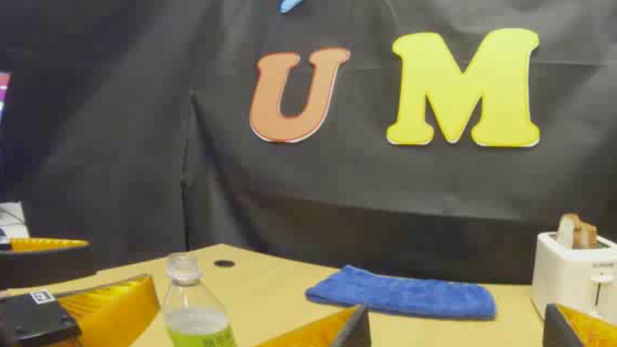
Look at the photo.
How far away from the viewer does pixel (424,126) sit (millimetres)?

The depth is 756mm.

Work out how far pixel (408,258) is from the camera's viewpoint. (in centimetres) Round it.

Approximately 77cm.

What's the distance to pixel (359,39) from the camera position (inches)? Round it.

Its depth is about 35in.

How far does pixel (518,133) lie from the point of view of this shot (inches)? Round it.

Roughly 24in from the viewpoint.

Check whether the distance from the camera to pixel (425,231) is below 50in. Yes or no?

yes

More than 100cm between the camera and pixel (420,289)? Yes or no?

no

